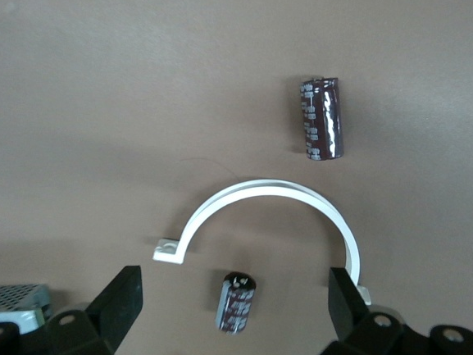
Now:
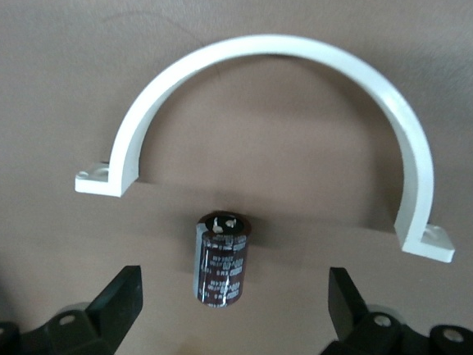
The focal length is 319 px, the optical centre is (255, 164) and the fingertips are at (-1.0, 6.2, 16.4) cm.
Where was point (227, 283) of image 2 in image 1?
[240, 318]
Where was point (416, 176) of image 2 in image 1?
[350, 259]
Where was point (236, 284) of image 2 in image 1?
[244, 319]
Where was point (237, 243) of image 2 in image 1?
[248, 294]
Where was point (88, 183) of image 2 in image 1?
[162, 254]
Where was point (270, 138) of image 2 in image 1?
[272, 234]
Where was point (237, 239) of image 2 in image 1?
[249, 292]
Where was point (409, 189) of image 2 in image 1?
[347, 265]
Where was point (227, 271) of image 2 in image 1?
[241, 311]
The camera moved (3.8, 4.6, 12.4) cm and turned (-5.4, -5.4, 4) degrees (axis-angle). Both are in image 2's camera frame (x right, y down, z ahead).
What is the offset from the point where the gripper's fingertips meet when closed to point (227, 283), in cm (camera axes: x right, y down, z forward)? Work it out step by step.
Match in image 1: (240, 318)
Lens distortion: small
Without the rotation = (240, 318) rotated by (5.4, 5.4, -4) degrees = (279, 282)
Shift in x = 279 - 227 = 52 px
Pixels from centre = 279 - 255 = 24 px
Depth = (focal length * move right - pixels from centre * move ahead) / shift = (319 * 3.8 - 24 * 12.4) / 52 = (1212.2 - 297.6) / 52 = 914.6 / 52 = 17.6 cm
Right of the camera = (x - centre x) * depth / focal length = (227 - 255) * 17.6 / 319 = -1.5 cm
Down from the camera = (y - centre y) * depth / focal length = (283 - 164) * 17.6 / 319 = 6.6 cm
From the fingertips = (right, down, depth) - fingertips = (-1.5, 6.6, 17.6) - (-1.0, 6.2, 16.4) = (-0.5, 0.4, 1.2) cm
Between the fingers? maybe
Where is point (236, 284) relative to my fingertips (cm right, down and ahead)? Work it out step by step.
Match in image 1: (244, 319)
Lens distortion: small
Without the rotation = (244, 319) rotated by (5.4, 5.4, -4) degrees = (283, 283)
Shift in x = 283 - 236 = 47 px
Pixels from centre = 283 - 255 = 28 px
Depth = (focal length * move right - pixels from centre * move ahead) / shift = (319 * 3.8 - 28 * 12.4) / 47 = (1212.2 - 347.2) / 47 = 865 / 47 = 18.4 cm
Right of the camera = (x - centre x) * depth / focal length = (236 - 255) * 18.4 / 319 = -1.1 cm
Down from the camera = (y - centre y) * depth / focal length = (284 - 164) * 18.4 / 319 = 6.9 cm
From the fingertips = (right, down, depth) - fingertips = (-1.1, 6.9, 18.4) - (-1.0, 6.2, 16.4) = (-0.1, 0.7, 2.0) cm
Between the fingers? no
